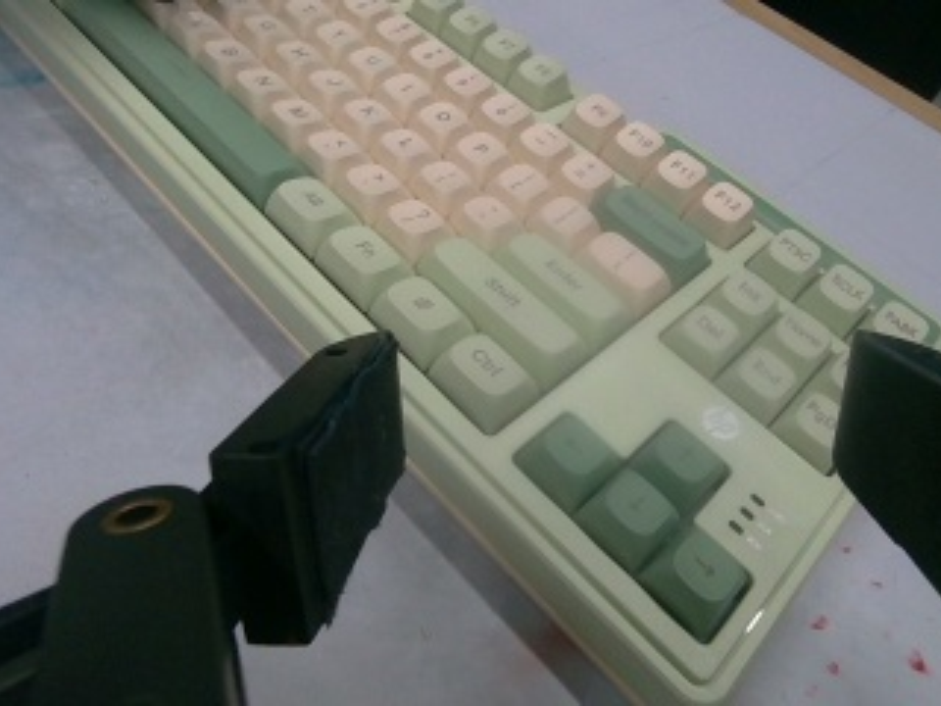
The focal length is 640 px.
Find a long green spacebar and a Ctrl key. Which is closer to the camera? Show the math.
Long green spacebar: pixel (210, 116), depth: about 18.7 cm
Ctrl key: pixel (477, 375), depth: about 15.1 cm
Comparison: 15.1 < 18.7
Answer: Ctrl key
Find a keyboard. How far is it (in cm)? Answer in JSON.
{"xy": [433, 198], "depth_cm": 18.9}
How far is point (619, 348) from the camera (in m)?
0.174
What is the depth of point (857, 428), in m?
0.095
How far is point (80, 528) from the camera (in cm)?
6.2
